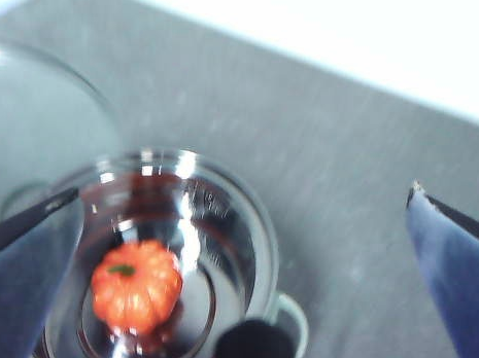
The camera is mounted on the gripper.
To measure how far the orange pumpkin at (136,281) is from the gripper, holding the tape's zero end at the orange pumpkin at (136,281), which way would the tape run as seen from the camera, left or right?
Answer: right
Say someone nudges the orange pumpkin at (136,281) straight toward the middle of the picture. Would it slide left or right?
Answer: right
